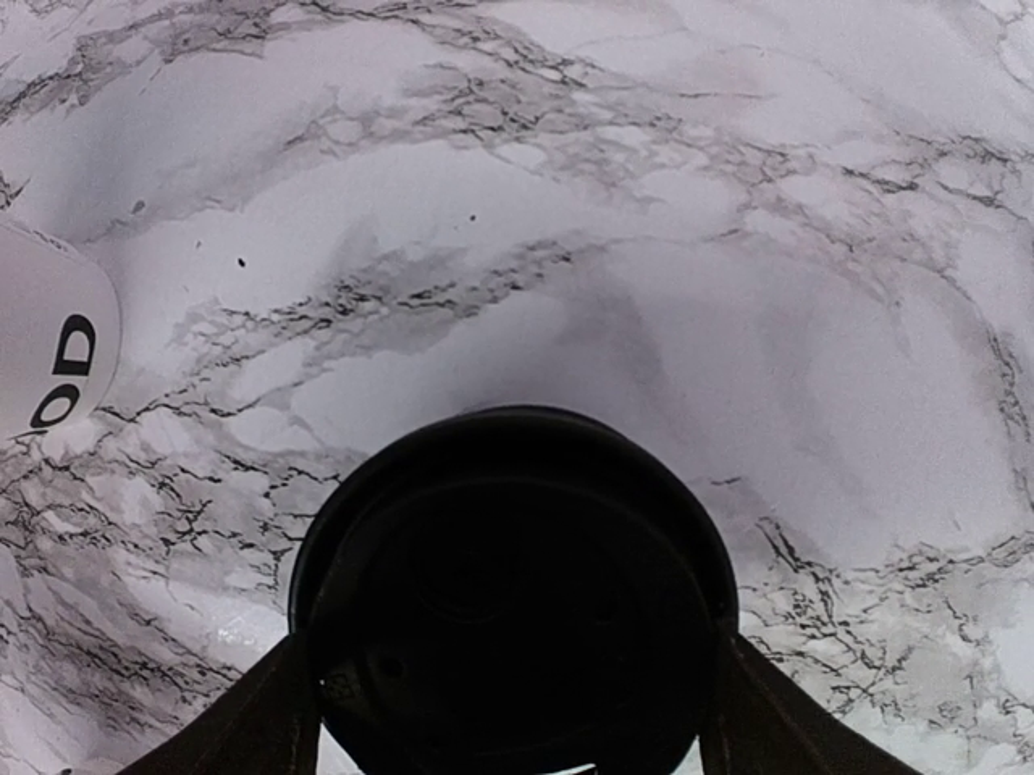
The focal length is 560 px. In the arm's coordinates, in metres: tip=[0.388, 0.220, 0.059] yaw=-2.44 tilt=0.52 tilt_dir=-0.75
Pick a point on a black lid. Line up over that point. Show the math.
Black lid: pixel (511, 588)
Spot straight below the gripper: (509, 665)
Error right in the picture: about 0.001 m
Error up in the picture: about 0.018 m
Picture right, in the arm's axes = (cos(yaw), sin(yaw)) = (cos(-2.44), sin(-2.44)) = (-0.764, -0.645)
Picture up, in the arm's axes = (-sin(yaw), cos(yaw)) = (0.645, -0.764)
Move = error right * picture right + error up * picture up = 0.001 * (-0.764, -0.645) + 0.018 * (0.645, -0.764) = (0.011, -0.014) m
Goal = tip + move = (0.388, 0.220) + (0.011, -0.014) = (0.399, 0.206) m
Length of the move = sqrt(0.011^2 + (-0.014)^2) = 0.018 m
Lined up before moving (within 0.02 m)? 0.018 < 0.02, so yes
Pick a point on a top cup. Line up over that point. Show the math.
Top cup: pixel (58, 305)
Spot straight below the gripper: (509, 665)
Error right in the picture: about -0.128 m
Error up in the picture: about 0.077 m
Picture right, in the arm's axes = (cos(yaw), sin(yaw)) = (cos(-2.44), sin(-2.44)) = (-0.764, -0.645)
Picture up, in the arm's axes = (-sin(yaw), cos(yaw)) = (0.645, -0.764)
Move = error right * picture right + error up * picture up = -0.128 * (-0.764, -0.645) + 0.077 * (0.645, -0.764) = (0.147, 0.024) m
Goal = tip + move = (0.388, 0.220) + (0.147, 0.024) = (0.535, 0.244) m
Length of the move = sqrt(0.147^2 + 0.024^2) = 0.149 m
Lined up before moving (within 0.02 m)? 0.149 >= 0.02, so no
